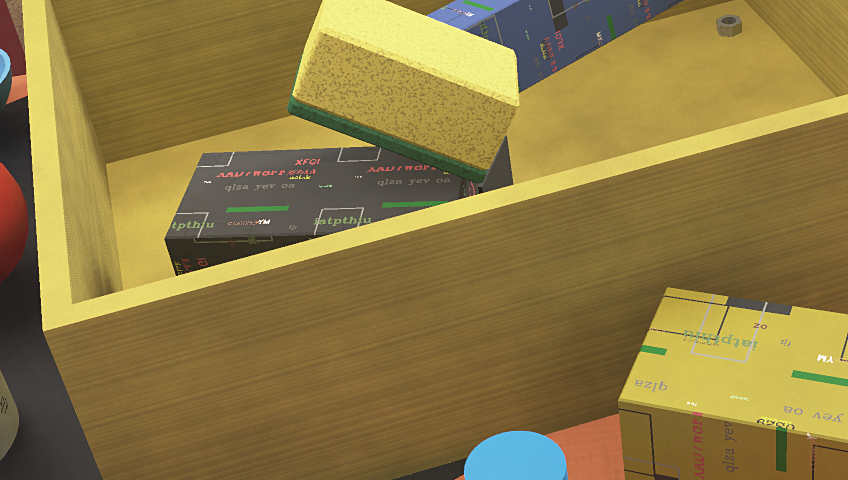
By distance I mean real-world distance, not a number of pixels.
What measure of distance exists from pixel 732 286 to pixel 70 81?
0.355 m

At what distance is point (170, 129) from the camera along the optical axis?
811 millimetres

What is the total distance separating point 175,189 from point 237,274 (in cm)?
27.2

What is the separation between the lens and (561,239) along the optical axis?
548mm

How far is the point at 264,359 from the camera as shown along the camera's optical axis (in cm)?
54.6

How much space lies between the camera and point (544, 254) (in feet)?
1.804

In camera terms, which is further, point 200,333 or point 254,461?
point 254,461

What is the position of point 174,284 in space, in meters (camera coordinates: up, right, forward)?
(-0.016, -0.089, 0.524)

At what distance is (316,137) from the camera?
2.637 feet

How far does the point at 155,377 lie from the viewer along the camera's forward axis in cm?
53.8

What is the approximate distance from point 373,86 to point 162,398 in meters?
0.150

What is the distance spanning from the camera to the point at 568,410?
60.0cm

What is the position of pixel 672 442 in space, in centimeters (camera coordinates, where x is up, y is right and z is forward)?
(-7.1, 8.8, 51.7)

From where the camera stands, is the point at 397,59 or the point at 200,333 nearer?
the point at 200,333

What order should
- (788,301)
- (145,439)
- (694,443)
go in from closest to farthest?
(694,443) → (145,439) → (788,301)

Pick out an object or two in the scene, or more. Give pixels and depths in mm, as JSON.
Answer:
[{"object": "sponge", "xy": [407, 85], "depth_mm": 589}]

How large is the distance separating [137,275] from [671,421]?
1.047 ft

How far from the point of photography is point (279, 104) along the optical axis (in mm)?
819
